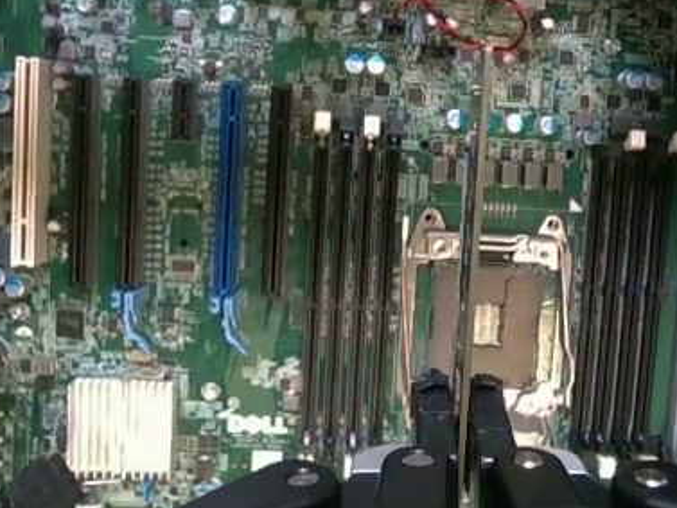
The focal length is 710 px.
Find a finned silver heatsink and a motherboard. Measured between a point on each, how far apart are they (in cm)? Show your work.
Finned silver heatsink: at (121, 419), depth ≈ 30.3 cm
Motherboard: at (209, 176), depth ≈ 30.7 cm
Gap in the image plane ≈ 11.1 cm
Depth gap = 30.7 - 30.3 = 0.4 cm
Straight-line distance = sqrt(gap in the image plane^2 + depth gap^2) = sqrt(11.1^2 + 0.4^2) = 11.1 cm
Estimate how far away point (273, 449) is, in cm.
31.8
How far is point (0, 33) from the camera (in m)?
0.294
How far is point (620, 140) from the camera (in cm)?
31.2
